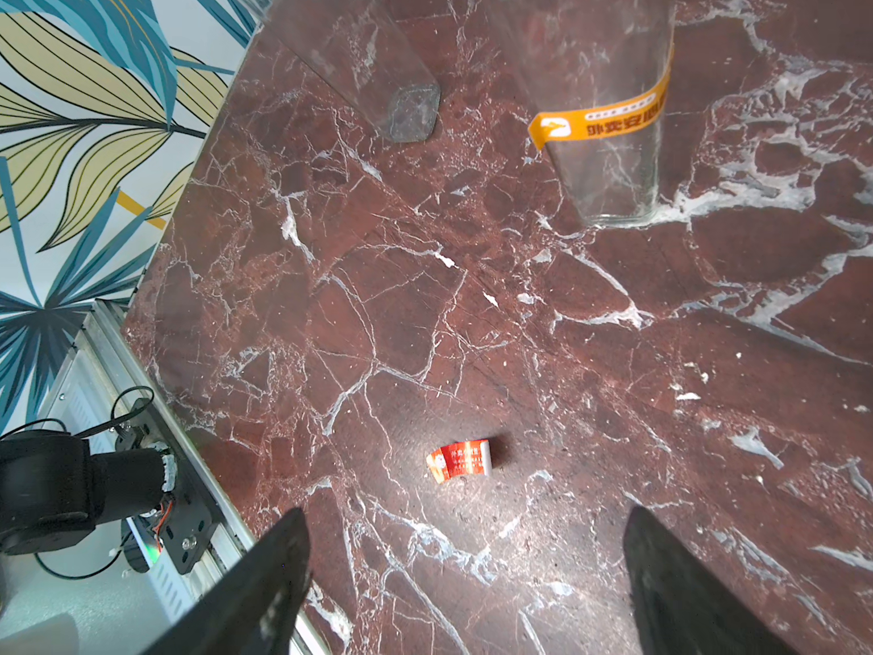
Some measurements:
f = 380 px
In the direction the fingers point, how far is the curled red label scrap at column 460, row 460 ahead of the jaws (m)? Use a full sentence.
Answer: The axial distance from the jaws to the curled red label scrap at column 460, row 460 is 0.148 meters.
How far away along the pointing direction is the orange label at column 607, row 118 from the gripper fingertips (m)? Use a full sentence.
Answer: In the pointing direction, the distance still to close between the jaws and the orange label at column 607, row 118 is 0.110 meters.
how far left or right do the fingers have to go to be in line with the curled red label scrap at column 460, row 460
Give it in m. Use a full sentence.
Answer: Relative to the jaws, the side-to-side position of the curled red label scrap at column 460, row 460 is 0.004 meters left.
